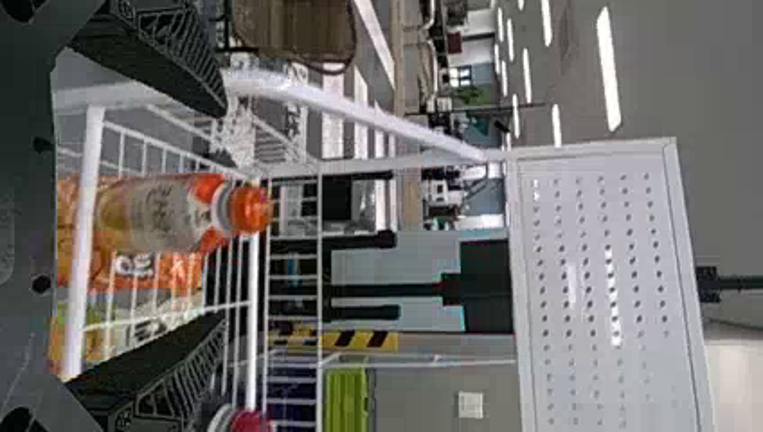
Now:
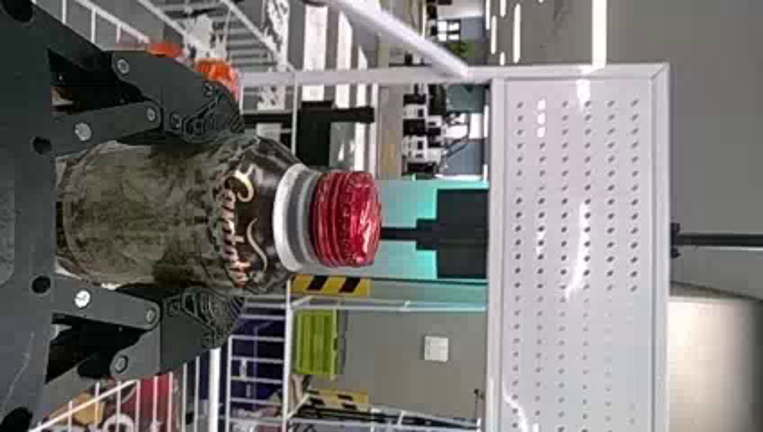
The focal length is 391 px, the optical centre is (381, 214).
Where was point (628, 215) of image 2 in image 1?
[654, 286]
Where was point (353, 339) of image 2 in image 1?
[383, 398]
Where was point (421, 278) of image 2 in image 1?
[450, 330]
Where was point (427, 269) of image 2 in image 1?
[455, 322]
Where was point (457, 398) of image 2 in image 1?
out of view
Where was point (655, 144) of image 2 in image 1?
[673, 215]
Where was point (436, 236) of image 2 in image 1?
[462, 290]
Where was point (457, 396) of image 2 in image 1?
out of view
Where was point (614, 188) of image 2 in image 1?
[636, 260]
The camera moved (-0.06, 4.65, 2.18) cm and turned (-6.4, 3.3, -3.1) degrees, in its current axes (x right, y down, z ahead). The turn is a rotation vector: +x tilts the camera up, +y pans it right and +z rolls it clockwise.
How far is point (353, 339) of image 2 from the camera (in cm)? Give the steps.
In image 1: (383, 398)
Lens distortion: small
Corrected for the turn = (383, 398) rotated by (6.4, -3.3, 3.1) degrees = (352, 347)
Parallax in y = 347 − 339 = 8 px, too small to triangulate
Estimated depth ≈ 213.6 cm
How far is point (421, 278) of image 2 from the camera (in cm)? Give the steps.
In image 1: (450, 330)
Lens distortion: small
Corrected for the turn = (450, 330) rotated by (6.4, -3.3, 3.1) degrees = (420, 286)
Parallax in y = 286 − 278 = 8 px, too small to triangulate
Estimated depth ≈ 206.5 cm
